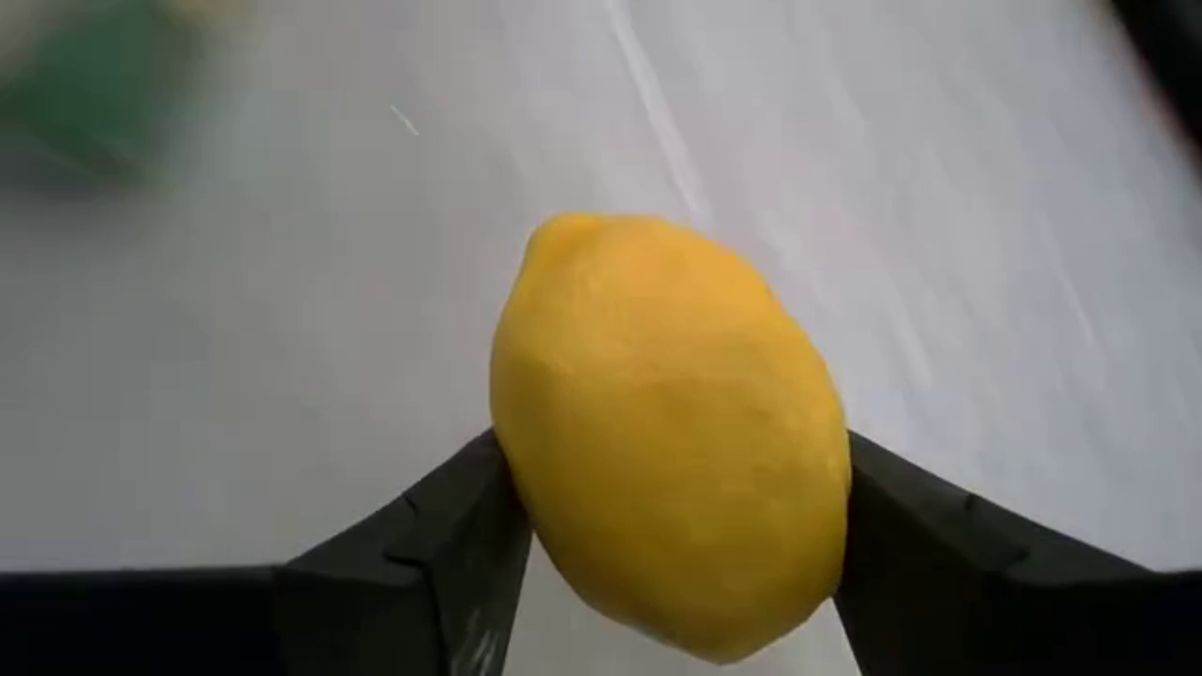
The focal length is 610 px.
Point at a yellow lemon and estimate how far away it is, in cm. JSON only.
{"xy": [669, 414], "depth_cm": 7.7}
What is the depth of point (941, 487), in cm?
7.7
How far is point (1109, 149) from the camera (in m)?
0.204
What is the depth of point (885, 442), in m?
0.191
